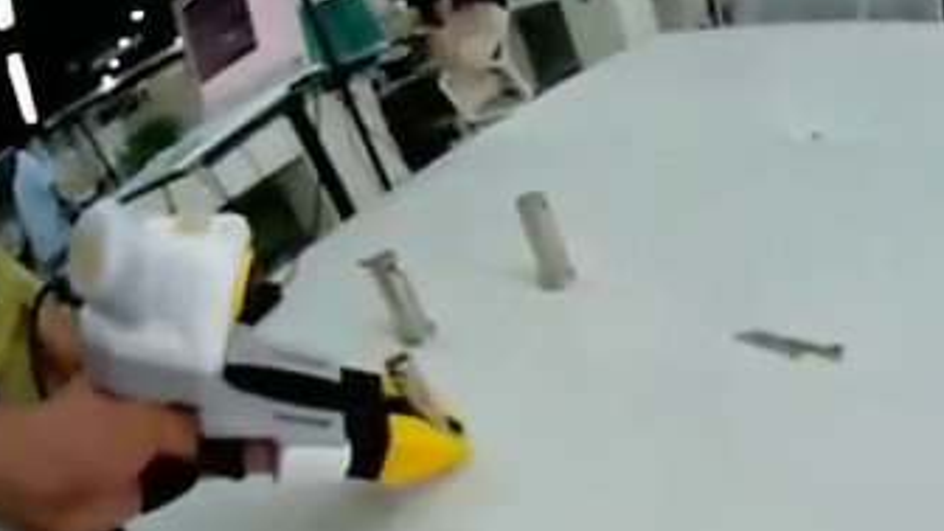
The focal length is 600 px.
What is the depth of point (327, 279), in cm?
56.1
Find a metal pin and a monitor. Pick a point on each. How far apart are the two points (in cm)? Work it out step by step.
Metal pin: at (535, 206), depth ≈ 36.9 cm
Monitor: at (240, 9), depth ≈ 73.5 cm
Gap in the image plane ≈ 58.7 cm
Depth gap = 73.5 - 36.9 = 36.6 cm
Distance = √(gap in the image plane² + depth gap²) = √(58.7² + 36.6²) = 69.2 cm
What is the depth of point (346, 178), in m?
2.134
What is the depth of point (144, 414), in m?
0.208
